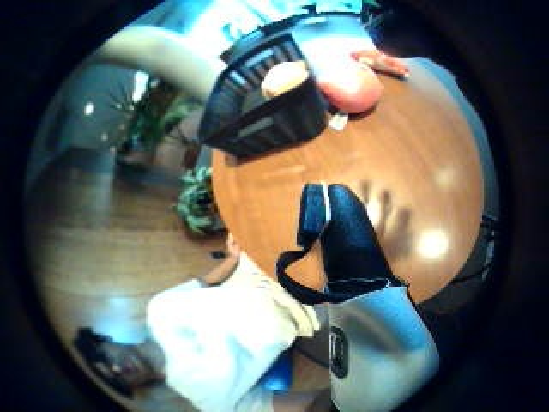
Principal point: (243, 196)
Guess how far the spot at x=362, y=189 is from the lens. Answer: The distance between the lens and the spot at x=362, y=189 is 168 millimetres.
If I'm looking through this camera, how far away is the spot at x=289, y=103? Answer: The spot at x=289, y=103 sits 166 millimetres from the camera.
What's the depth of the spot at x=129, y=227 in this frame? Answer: The spot at x=129, y=227 lies at roughly 758 millimetres from the camera.
